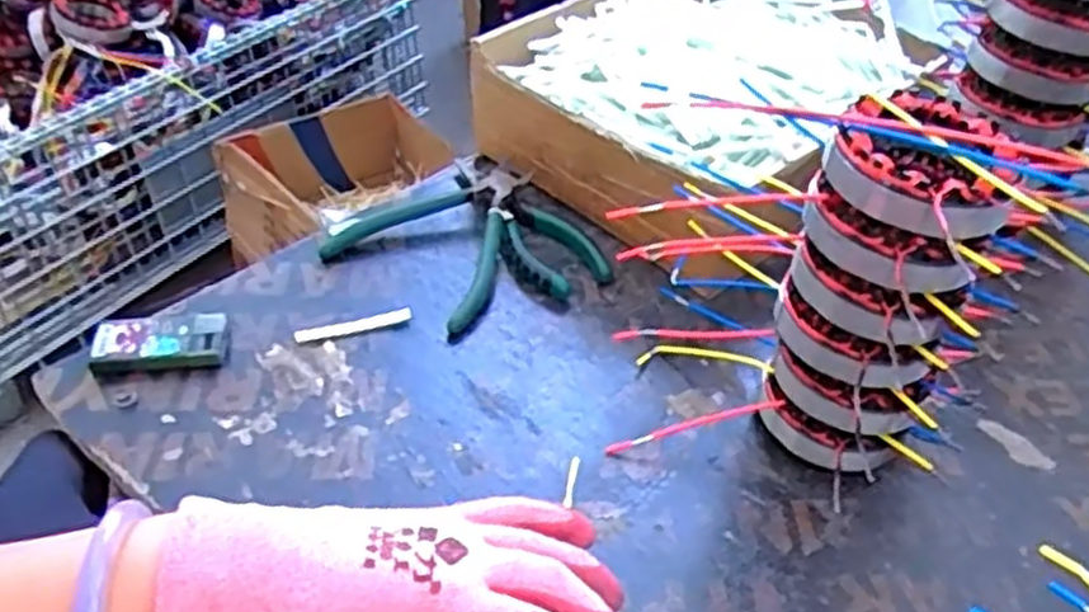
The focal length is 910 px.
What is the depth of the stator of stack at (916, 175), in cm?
41.4
